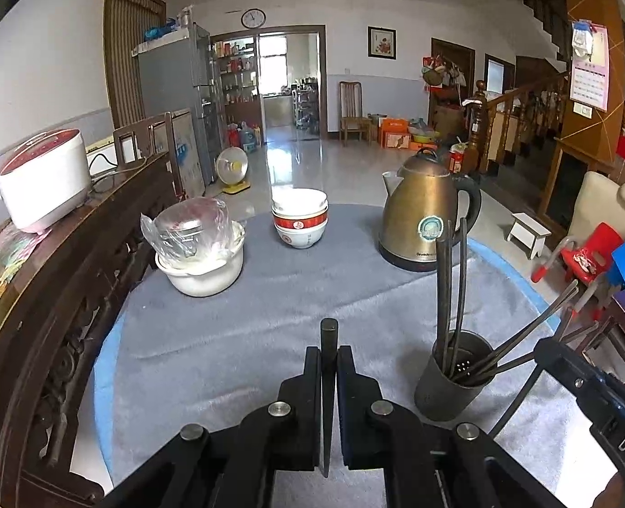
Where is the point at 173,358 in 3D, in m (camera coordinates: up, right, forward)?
(-0.159, -0.222, 0.379)

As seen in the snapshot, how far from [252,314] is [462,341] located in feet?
1.07

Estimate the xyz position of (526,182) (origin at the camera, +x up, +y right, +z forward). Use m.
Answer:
(0.794, 2.133, 2.146)

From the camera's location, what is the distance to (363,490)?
8.60 inches

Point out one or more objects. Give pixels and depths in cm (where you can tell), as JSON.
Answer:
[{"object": "kettle", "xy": [425, 225], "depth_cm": 47.7}, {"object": "single dark chopstick", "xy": [328, 334]}, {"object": "round table", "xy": [234, 334], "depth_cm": 42.0}, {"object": "dark cylindrical utensil holder", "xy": [454, 389], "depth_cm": 22.9}, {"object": "covered white pot", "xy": [202, 257], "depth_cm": 43.9}]

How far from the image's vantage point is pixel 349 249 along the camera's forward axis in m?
0.60

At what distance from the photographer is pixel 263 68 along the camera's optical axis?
3816mm

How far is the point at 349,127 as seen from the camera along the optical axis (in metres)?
4.16

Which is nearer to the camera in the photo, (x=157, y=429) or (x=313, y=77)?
(x=157, y=429)

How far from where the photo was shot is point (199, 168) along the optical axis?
2400 mm

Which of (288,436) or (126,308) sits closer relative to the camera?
(288,436)

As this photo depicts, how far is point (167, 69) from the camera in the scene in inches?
78.51

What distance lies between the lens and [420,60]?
3.65 meters

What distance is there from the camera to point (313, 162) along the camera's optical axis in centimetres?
331.9

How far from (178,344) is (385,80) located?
4.80 metres

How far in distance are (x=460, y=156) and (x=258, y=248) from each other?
313.8 centimetres

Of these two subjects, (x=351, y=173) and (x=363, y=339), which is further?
(x=351, y=173)

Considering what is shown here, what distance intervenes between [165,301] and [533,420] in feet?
2.16
